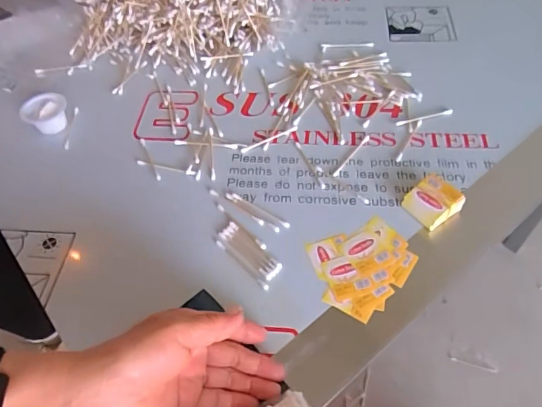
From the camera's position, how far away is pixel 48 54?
0.651 metres

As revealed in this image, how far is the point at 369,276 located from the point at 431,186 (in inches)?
4.52

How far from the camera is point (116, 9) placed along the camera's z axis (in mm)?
628

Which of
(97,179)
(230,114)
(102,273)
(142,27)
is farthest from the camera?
(142,27)

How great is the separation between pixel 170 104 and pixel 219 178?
0.147m

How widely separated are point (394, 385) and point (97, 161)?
62.4 cm

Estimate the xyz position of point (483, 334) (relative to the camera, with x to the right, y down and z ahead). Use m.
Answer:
(0.394, 0.244, 0.837)

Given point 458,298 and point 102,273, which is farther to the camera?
point 458,298

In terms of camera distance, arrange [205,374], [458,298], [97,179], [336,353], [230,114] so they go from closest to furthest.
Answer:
1. [205,374]
2. [336,353]
3. [97,179]
4. [230,114]
5. [458,298]

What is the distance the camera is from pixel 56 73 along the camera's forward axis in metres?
0.629

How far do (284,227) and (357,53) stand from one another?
11.95 inches

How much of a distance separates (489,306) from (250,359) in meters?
0.673

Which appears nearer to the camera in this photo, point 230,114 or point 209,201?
point 209,201

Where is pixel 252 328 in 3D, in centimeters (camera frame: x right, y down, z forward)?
(-1.6, 10.5, 37.8)

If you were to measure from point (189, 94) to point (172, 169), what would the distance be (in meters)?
0.134

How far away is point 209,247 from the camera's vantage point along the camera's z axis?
447 mm

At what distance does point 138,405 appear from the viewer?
28.6 cm

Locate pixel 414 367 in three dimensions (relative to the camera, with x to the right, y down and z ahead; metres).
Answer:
(0.257, 0.294, 0.807)

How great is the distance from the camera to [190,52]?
2.044ft

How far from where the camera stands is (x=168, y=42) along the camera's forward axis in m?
0.630

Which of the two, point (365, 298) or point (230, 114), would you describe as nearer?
point (365, 298)

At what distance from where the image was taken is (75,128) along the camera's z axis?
566 mm

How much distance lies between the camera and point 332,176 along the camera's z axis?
1.619 feet
